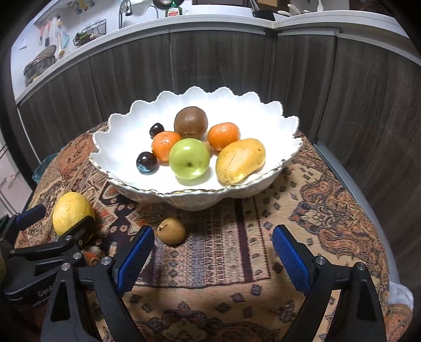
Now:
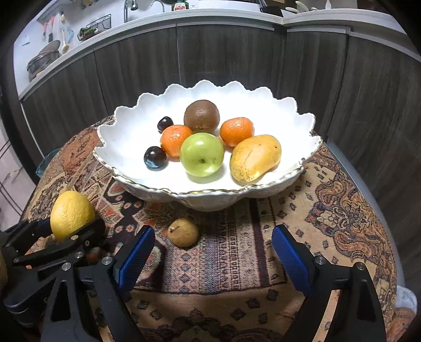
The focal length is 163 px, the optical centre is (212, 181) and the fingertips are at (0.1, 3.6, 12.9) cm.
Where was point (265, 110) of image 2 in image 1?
[253, 114]
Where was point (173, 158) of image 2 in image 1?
[163, 162]
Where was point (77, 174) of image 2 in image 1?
[74, 179]
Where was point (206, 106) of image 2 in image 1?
[195, 113]
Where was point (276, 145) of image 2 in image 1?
[260, 148]
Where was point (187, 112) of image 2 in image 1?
[176, 119]
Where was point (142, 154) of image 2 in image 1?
[135, 159]
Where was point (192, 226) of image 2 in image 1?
[179, 225]
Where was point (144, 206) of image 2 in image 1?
[136, 208]
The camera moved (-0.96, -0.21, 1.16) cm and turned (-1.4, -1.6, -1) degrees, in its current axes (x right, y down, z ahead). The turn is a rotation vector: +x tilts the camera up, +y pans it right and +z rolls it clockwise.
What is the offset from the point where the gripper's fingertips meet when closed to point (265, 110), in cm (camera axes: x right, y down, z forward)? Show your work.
In image 1: (253, 114)
Lens distortion: too large to triangulate
Estimated depth ≈ 24.6 cm
Right of the camera ≈ 8.9 cm
Down from the camera ≈ -11.9 cm
Offset = (right, down, depth) − fingertips = (8.9, -11.9, 24.6) − (0.1, 3.6, 12.9) = (8.8, -15.5, 11.7) cm
Is that point where the fingertips would close? no
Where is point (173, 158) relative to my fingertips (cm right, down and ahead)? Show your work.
In image 1: (163, 162)
Lens distortion: small
Corrected for the turn = (163, 162) rotated by (1.4, 1.6, 1) degrees = (168, 157)
Shift in x = 168 − 173 = -5 px, too small to triangulate
Estimated depth ≈ 20.7 cm
Right of the camera ≈ -5.2 cm
Down from the camera ≈ -3.0 cm
Offset = (right, down, depth) − fingertips = (-5.2, -3.0, 20.7) − (0.1, 3.6, 12.9) = (-5.3, -6.6, 7.8) cm
Is that point where the fingertips would close? no
